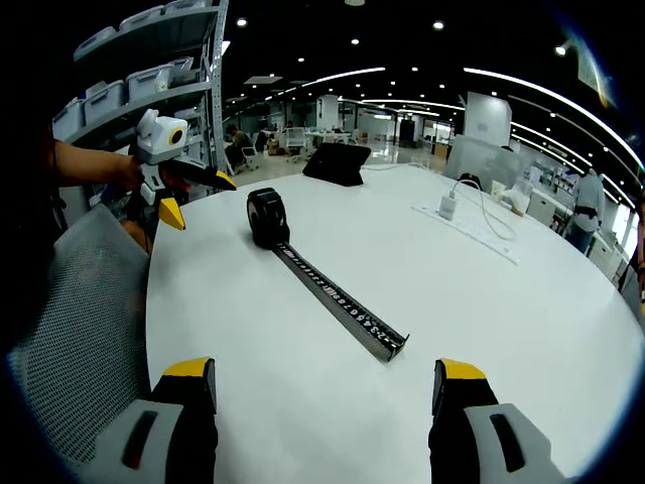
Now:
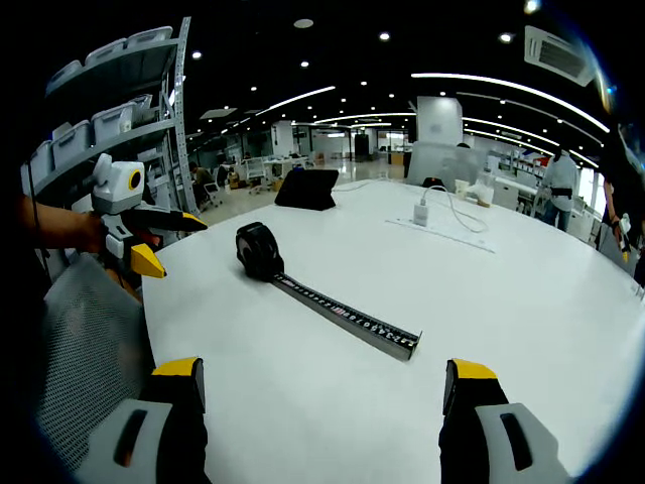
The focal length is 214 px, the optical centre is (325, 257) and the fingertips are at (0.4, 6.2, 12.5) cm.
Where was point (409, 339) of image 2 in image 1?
[393, 339]
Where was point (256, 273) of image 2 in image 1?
[260, 239]
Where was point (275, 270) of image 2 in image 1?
[280, 239]
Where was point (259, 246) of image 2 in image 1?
[266, 212]
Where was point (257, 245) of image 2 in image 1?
[264, 211]
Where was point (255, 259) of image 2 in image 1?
[260, 224]
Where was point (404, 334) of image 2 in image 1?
[391, 332]
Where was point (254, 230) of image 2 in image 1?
[264, 195]
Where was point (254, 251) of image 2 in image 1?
[260, 216]
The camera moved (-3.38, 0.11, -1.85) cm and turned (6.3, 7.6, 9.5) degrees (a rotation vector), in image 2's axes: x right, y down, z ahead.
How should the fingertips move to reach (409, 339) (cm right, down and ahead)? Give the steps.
In image 1: (393, 339)
Lens distortion: too large to triangulate
Depth ≈ 19.8 cm
Right of the camera ≈ 8.7 cm
Down from the camera ≈ 8.6 cm
Offset = (right, down, depth) − fingertips = (8.7, 8.6, 19.8) − (0.4, 6.2, 12.5) = (8.3, 2.4, 7.3) cm
Between the fingers? no
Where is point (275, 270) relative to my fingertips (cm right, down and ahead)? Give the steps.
In image 1: (280, 239)
Lens distortion: small
With the camera's turn undone = (280, 239) rotated by (-6.3, -7.6, -9.5) degrees = (249, 273)
Disparity in x = 249 − 275 = -26 px
Pixels from centre = 249 − 325 = -76 px
Depth = (focal length × move right − pixels from centre × move ahead) / disparity = (214 × (-3.38) − (-76) × (-1.85)) / (-26) = (-723.32 − 140.6) / (-26) = -863.92 / (-26) = 33.2 cm
Right of the camera ≈ -7.9 cm
Down from the camera ≈ 2.2 cm
Offset = (right, down, depth) − fingertips = (-7.9, 2.2, 33.2) − (0.4, 6.2, 12.5) = (-8.3, -4.0, 20.7) cm
Between the fingers? no
